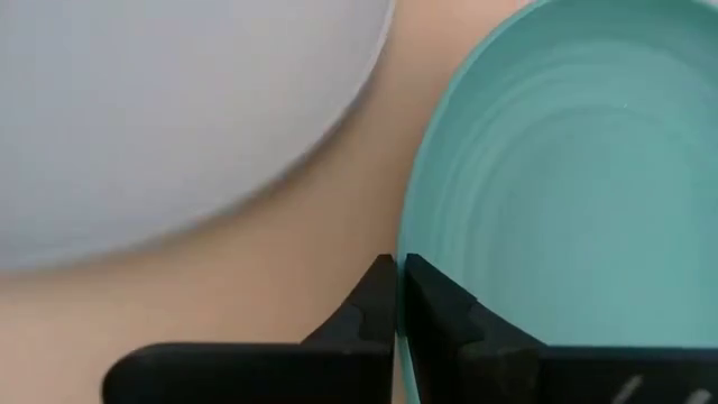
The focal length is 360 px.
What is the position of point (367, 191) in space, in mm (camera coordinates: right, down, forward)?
(2, -6, 155)

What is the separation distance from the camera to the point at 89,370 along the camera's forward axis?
11.7cm

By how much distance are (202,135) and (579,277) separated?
158 mm

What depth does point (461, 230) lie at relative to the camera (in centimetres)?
13.4

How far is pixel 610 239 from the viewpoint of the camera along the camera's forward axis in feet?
0.498

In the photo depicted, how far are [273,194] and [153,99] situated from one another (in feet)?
0.181

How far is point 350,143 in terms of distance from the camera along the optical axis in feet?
0.516

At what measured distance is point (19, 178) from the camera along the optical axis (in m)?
0.114

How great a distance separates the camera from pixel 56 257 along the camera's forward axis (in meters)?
0.113

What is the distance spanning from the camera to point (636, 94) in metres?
0.156

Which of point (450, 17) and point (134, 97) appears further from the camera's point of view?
point (450, 17)

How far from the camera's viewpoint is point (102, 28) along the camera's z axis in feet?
0.441

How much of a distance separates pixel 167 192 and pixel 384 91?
10.0 cm

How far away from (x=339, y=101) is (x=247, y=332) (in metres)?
0.095

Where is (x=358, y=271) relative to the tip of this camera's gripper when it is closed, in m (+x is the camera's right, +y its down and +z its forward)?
(-0.012, 0.007, 0.036)

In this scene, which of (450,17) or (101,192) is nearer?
(101,192)

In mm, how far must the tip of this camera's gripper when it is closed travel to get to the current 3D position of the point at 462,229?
38

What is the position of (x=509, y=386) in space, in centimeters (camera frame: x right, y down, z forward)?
(1.8, 2.2, 4.3)

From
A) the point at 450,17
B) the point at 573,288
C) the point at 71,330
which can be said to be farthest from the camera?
the point at 450,17

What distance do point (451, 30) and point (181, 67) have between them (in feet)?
0.419

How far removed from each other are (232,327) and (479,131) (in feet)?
0.381

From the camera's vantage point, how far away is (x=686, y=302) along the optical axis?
0.157m

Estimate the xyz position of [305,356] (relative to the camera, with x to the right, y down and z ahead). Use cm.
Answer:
(-0.5, 1.4, 3.4)

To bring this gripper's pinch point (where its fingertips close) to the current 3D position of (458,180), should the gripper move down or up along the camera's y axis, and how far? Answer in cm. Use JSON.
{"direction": "up", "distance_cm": 2.9}

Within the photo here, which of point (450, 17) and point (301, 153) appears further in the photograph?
point (450, 17)

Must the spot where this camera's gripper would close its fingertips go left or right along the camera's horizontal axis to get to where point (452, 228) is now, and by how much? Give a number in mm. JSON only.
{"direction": "right", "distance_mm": 23}

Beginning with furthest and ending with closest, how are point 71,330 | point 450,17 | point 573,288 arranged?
point 450,17
point 573,288
point 71,330
